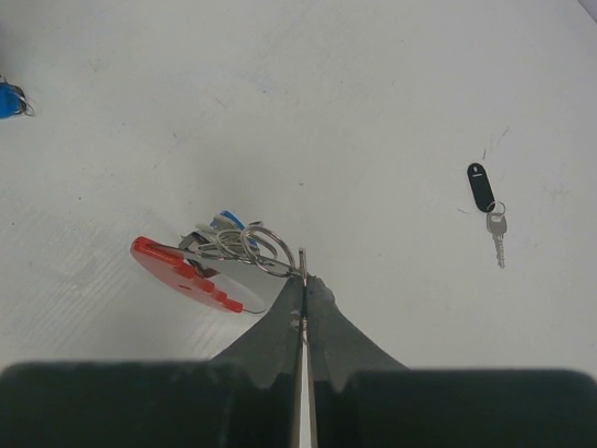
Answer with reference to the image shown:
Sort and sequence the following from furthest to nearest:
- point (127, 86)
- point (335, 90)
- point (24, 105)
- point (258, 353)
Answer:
point (335, 90)
point (127, 86)
point (24, 105)
point (258, 353)

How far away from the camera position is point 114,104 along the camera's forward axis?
0.289 m

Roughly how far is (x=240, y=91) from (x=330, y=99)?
0.077 m

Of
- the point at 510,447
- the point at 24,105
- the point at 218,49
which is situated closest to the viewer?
the point at 510,447

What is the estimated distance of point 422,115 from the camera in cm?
39.2

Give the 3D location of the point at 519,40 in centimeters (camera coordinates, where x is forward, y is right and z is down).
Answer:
(46.6, 24.4, -20.2)

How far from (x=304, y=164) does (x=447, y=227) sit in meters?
0.145

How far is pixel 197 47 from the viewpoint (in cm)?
32.0

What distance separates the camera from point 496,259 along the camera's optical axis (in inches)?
15.49

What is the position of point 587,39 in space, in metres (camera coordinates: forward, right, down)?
(0.517, 0.355, -0.226)

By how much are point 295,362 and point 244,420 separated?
0.039 m

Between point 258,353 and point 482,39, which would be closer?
point 258,353

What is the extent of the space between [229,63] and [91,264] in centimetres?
17.6

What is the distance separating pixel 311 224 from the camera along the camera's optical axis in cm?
32.7

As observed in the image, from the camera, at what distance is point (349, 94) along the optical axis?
36.4 cm

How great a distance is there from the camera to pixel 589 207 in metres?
0.460

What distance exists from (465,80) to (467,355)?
10.41 inches

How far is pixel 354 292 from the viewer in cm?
33.0

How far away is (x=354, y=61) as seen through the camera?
1.224 feet

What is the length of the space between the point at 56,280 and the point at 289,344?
221 mm

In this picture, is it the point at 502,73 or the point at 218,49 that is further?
the point at 502,73

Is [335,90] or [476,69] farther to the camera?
[476,69]

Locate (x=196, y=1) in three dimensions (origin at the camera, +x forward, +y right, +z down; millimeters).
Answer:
(327, -77, -168)
